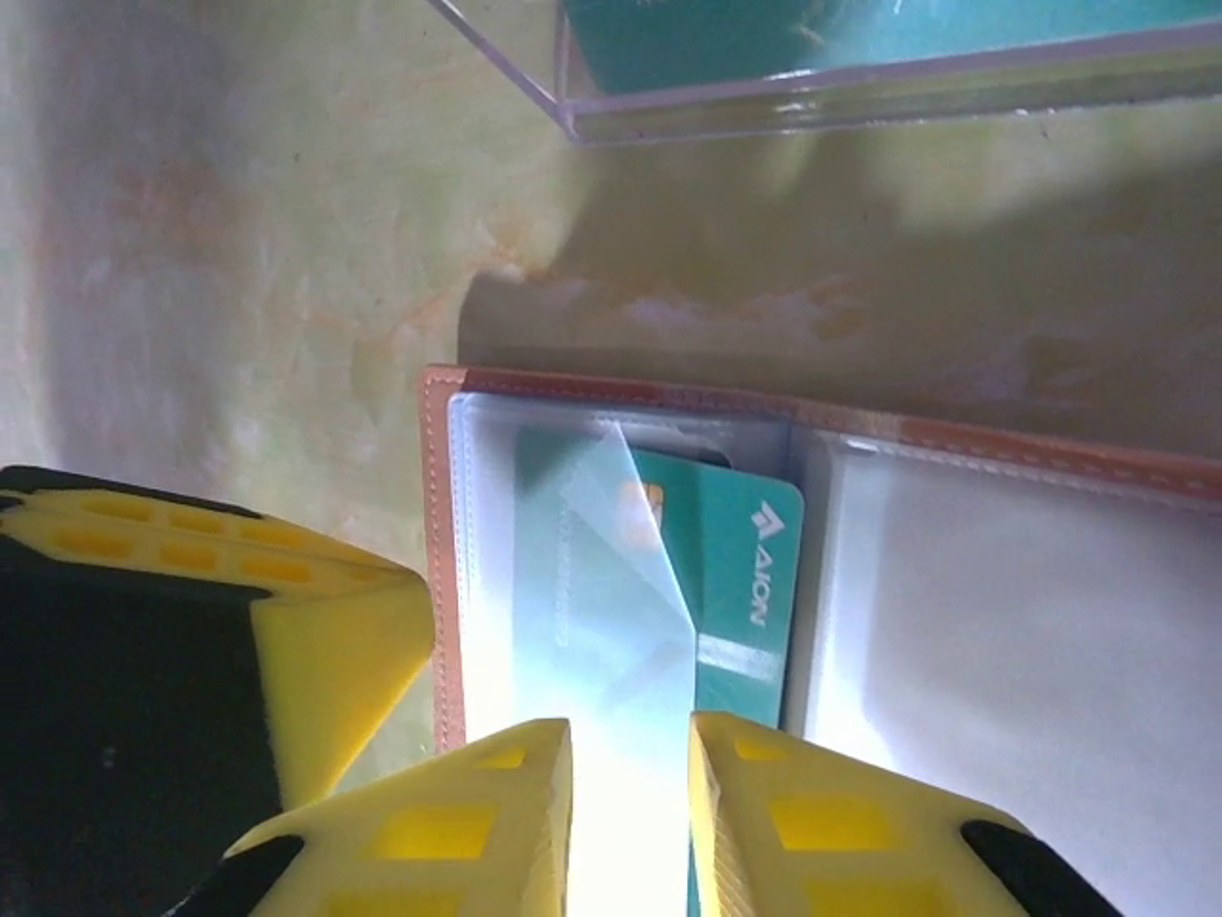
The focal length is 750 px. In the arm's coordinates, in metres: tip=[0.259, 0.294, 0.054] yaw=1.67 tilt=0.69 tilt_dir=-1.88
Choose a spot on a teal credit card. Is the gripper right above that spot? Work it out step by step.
Teal credit card: at (655, 562)
Where the gripper would land: (747, 662)
Error right in the image ≈ -0.016 m
Error up in the image ≈ 0.014 m
Image right, in the arm's axes = (cos(yaw), sin(yaw)) = (cos(1.67), sin(1.67)) = (-0.099, 0.995)
Image up, in the arm's axes = (-sin(yaw), cos(yaw)) = (-0.995, -0.099)
Move = error right · image right + error up · image up = -0.016 · (-0.099, 0.995) + 0.014 · (-0.995, -0.099) = (-0.012, -0.017) m
Goal = tip + move = (0.259, 0.294) + (-0.012, -0.017) = (0.247, 0.277) m
Distance to move = √((-0.012)² + (-0.017)²) = 0.021 m
Lined up (within 0.02 m)? 0.021 ≥ 0.02, so no
